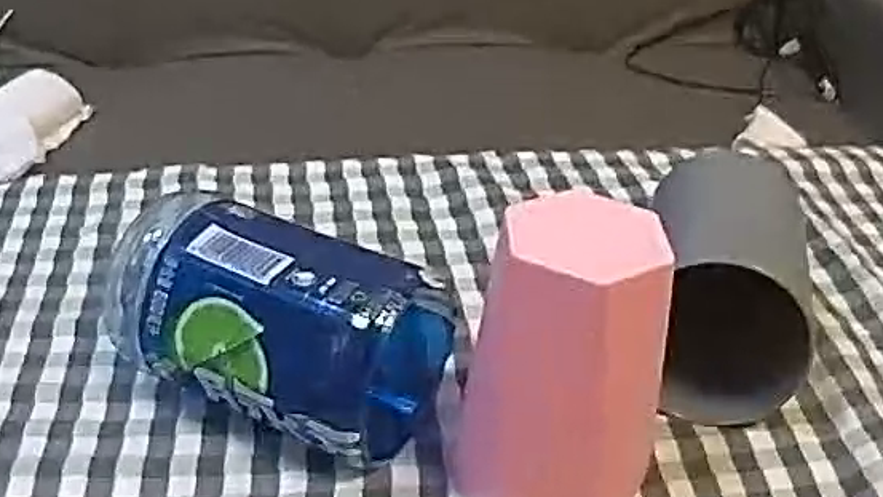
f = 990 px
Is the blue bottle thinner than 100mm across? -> yep
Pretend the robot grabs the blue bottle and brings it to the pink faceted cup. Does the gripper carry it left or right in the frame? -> right
